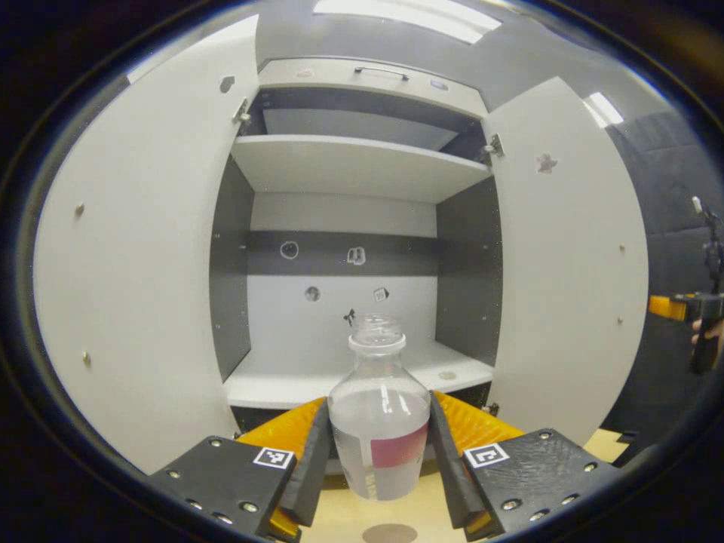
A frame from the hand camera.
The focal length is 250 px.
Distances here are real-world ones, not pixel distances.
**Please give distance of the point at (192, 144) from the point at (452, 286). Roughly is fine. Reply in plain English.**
Just about 25 in.

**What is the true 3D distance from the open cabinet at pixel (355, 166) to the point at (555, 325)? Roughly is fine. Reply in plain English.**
Looks like 20 in.

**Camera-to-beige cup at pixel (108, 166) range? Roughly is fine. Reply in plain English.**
This image doesn't seem to have a beige cup in it.

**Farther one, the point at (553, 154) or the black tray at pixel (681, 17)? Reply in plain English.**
This photo doesn't show any black tray.

